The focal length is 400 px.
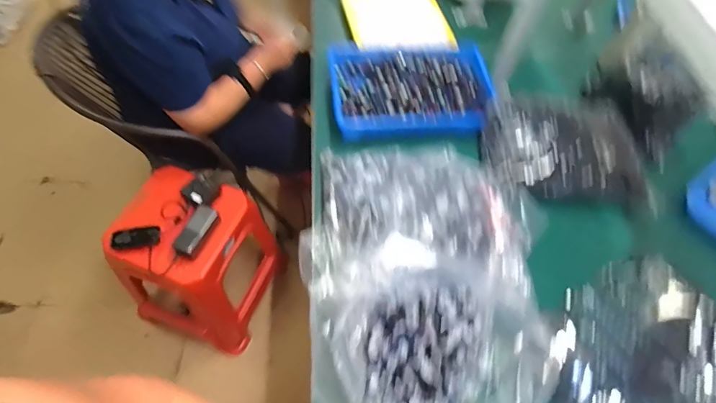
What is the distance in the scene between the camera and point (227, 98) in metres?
1.029

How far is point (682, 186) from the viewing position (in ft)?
2.880

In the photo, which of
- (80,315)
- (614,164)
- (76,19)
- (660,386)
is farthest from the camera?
(80,315)

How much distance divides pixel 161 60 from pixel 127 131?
0.212 meters

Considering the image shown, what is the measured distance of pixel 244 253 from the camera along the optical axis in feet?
4.812

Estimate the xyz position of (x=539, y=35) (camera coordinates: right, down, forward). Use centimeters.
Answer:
(51.0, -46.7, 113.1)

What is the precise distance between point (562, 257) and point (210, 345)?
1.090 metres

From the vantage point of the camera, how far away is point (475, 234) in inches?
26.26

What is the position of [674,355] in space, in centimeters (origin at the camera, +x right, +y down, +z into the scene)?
(51.6, 25.2, 65.5)

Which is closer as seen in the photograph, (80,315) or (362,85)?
(362,85)

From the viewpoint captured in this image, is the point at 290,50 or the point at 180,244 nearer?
the point at 180,244

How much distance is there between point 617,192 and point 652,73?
29.2 cm

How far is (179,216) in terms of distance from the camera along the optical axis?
3.412 feet

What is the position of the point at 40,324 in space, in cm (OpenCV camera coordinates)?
(-110.2, 42.9, 139.6)

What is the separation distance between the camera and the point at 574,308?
2.311 feet

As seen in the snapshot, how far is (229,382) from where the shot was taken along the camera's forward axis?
1.364 meters

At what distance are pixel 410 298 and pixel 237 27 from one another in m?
0.970

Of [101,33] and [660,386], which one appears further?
[101,33]

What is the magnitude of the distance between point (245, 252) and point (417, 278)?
987mm

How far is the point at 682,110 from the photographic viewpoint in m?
0.854

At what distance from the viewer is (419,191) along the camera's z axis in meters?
0.739

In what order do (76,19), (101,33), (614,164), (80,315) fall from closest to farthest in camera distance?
1. (614,164)
2. (101,33)
3. (76,19)
4. (80,315)

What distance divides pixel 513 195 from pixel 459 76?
319 millimetres
